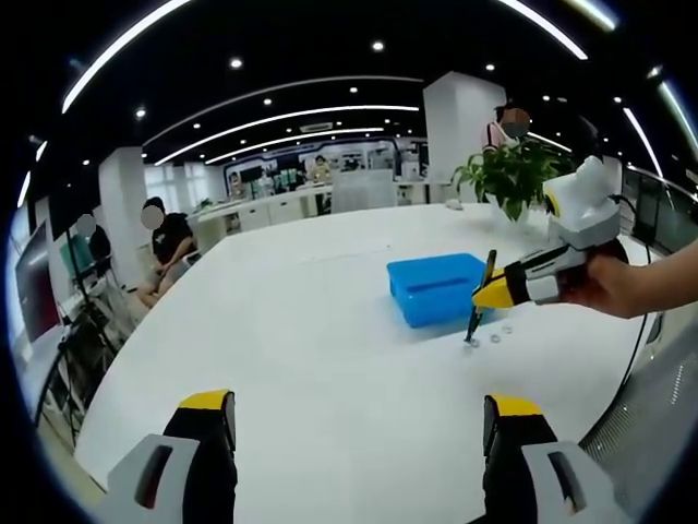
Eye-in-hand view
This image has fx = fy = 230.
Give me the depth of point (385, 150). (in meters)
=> 4.47 m.
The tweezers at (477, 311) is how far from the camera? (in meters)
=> 0.24 m.
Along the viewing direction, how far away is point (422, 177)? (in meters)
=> 3.06 m.
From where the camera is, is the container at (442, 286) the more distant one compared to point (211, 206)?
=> Nope.
